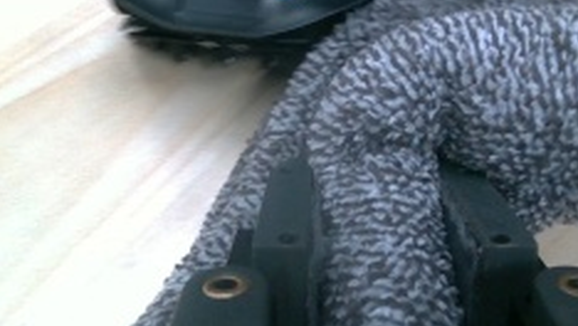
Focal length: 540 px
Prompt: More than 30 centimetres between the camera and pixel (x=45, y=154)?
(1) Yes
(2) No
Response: (2) No

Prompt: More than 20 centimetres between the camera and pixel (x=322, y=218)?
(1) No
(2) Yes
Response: (1) No

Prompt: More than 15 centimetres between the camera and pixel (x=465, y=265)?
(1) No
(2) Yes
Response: (1) No

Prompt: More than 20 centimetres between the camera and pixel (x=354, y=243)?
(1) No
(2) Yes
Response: (1) No

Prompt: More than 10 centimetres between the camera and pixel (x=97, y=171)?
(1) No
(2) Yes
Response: (2) Yes

